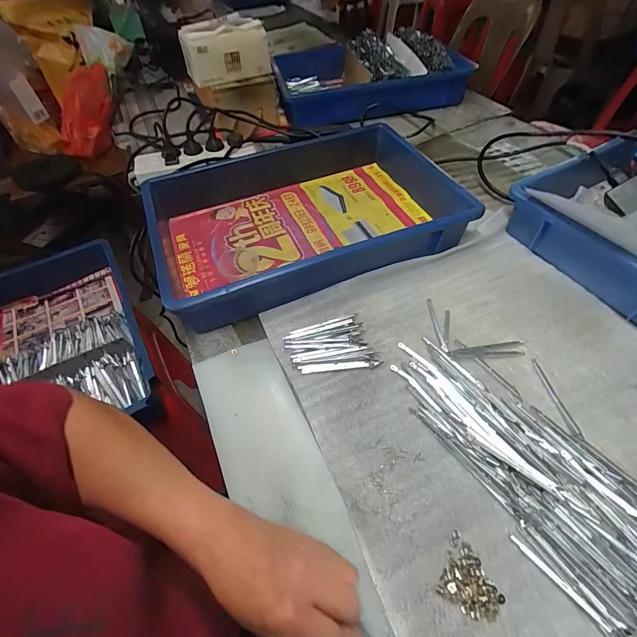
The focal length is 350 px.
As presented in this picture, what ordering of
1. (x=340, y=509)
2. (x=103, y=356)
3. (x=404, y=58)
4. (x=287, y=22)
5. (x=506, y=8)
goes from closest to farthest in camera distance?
(x=340, y=509), (x=103, y=356), (x=404, y=58), (x=506, y=8), (x=287, y=22)

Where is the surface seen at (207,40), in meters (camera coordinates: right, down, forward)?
(-0.190, -0.476, 0.594)

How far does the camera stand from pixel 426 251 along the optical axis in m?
0.483

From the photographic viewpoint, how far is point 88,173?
80.2 cm

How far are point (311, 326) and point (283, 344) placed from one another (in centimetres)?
4.4

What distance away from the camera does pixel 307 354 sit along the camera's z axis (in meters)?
0.414

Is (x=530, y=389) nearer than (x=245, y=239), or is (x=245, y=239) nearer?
(x=530, y=389)

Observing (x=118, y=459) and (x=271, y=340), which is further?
(x=271, y=340)

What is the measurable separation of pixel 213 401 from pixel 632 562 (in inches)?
15.16

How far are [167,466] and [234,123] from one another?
0.611m

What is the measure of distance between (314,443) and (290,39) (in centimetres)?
108.0

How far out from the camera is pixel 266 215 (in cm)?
57.3

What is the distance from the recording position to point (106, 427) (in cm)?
29.9

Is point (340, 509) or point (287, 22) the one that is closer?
point (340, 509)

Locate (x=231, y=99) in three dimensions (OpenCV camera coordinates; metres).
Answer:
(-0.169, -0.425, 0.676)

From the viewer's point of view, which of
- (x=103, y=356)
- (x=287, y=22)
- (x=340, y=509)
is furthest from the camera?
(x=287, y=22)

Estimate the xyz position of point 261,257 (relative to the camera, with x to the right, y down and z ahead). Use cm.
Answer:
(-8.4, -9.1, 51.7)

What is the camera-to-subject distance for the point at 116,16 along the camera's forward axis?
100.2 cm

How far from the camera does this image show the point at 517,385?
383 millimetres

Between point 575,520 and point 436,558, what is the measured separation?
0.395 feet

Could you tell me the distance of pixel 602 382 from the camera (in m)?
0.382

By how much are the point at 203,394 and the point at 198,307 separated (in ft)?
0.312

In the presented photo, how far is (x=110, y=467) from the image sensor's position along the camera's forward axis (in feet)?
0.902
